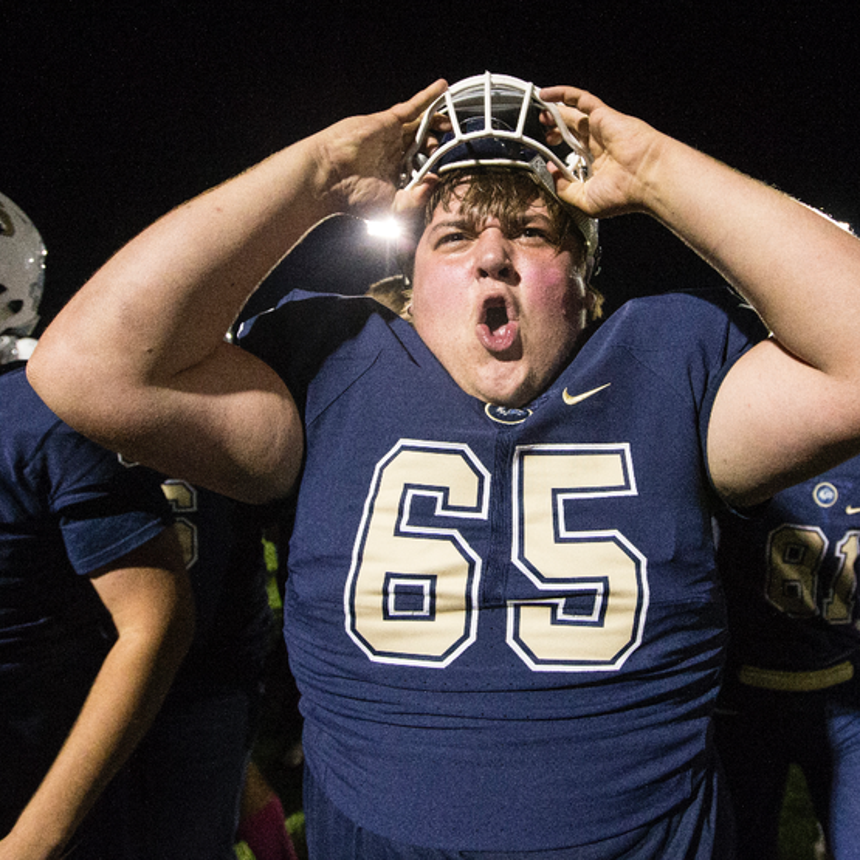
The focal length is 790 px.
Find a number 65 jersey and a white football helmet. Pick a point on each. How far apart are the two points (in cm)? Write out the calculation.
Number 65 jersey: pixel (504, 577), depth ≈ 88.8 cm
White football helmet: pixel (499, 138), depth ≈ 100.0 cm
Difference in the image plane ≈ 53.5 cm
Depth difference = 100.0 - 88.8 = 11.2 cm
Distance = sqrt(difference in the image plane^2 + depth difference^2) = sqrt(53.5^2 + 11.2^2) = 54.7 cm
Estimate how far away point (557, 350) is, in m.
0.98
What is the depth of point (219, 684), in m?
1.48
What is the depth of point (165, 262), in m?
0.87
